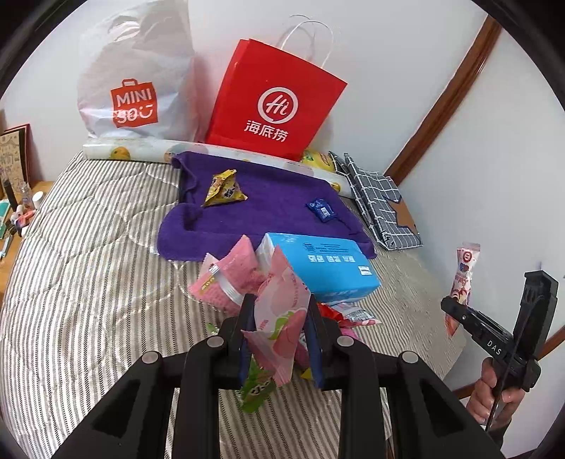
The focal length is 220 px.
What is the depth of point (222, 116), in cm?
37.3
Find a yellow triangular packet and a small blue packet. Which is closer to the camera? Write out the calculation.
Yellow triangular packet: at (222, 187), depth: about 30.2 cm
Small blue packet: at (321, 210), depth: about 42.6 cm
Comparison: 30.2 < 42.6
Answer: yellow triangular packet
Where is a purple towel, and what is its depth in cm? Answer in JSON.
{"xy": [275, 205], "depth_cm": 39.4}
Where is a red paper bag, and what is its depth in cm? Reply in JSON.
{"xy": [275, 106], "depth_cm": 38.2}
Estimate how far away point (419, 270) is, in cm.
50.4
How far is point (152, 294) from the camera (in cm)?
19.8
